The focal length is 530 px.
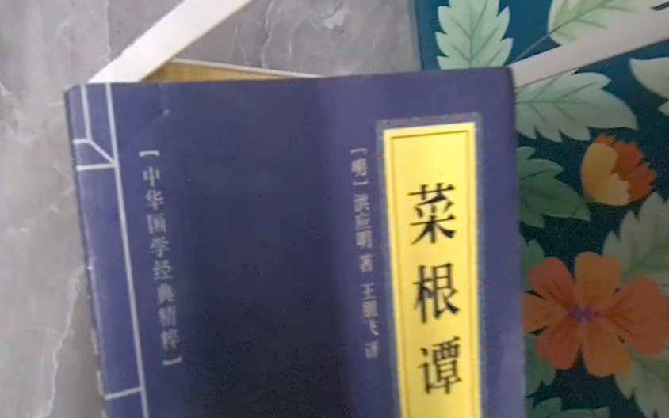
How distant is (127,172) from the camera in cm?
11.5

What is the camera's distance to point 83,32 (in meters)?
0.197

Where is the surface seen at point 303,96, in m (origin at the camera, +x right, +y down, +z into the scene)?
(-0.010, -0.027, 0.143)

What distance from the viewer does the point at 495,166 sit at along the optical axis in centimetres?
18.4

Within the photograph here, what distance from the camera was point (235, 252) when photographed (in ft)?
0.430

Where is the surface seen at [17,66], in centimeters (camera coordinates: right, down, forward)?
(-11.4, -4.9, 17.5)

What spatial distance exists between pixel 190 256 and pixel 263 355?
32mm

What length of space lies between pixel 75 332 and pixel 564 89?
31.7cm

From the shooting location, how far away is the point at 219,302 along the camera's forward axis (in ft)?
0.420

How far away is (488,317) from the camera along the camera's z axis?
0.606 ft

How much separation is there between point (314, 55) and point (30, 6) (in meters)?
0.157

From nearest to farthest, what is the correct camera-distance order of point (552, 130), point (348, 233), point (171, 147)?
point (171, 147), point (348, 233), point (552, 130)

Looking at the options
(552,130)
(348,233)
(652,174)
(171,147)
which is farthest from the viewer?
(552,130)

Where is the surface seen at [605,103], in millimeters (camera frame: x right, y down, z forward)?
(149, -56, 361)

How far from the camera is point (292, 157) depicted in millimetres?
141

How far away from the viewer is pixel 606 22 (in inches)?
14.18

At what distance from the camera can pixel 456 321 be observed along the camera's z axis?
0.580 feet

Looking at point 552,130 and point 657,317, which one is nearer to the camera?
point 657,317

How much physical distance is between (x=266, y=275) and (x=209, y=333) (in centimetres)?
2.1

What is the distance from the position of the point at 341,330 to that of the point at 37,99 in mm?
132

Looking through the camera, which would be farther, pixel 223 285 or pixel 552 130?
pixel 552 130

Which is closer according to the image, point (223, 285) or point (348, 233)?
point (223, 285)

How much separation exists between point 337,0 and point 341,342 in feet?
0.743
